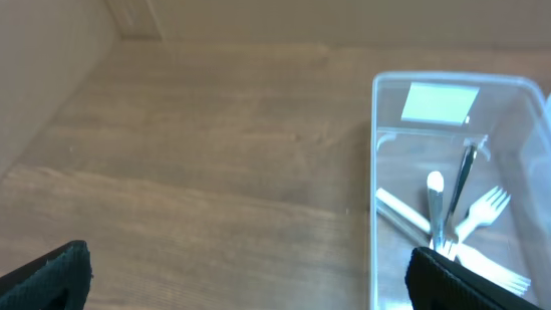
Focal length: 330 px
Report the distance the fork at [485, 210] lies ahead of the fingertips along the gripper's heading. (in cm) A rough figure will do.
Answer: Still 25 cm.
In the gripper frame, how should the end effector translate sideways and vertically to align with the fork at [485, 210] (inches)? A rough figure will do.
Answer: It's 11 in to the right and 7 in down.
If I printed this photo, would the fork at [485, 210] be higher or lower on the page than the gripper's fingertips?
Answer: In the photo, the fork at [485, 210] appears higher than the gripper's fingertips.
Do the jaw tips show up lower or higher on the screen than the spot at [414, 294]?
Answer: In the photo, the jaw tips appear higher than the spot at [414, 294].
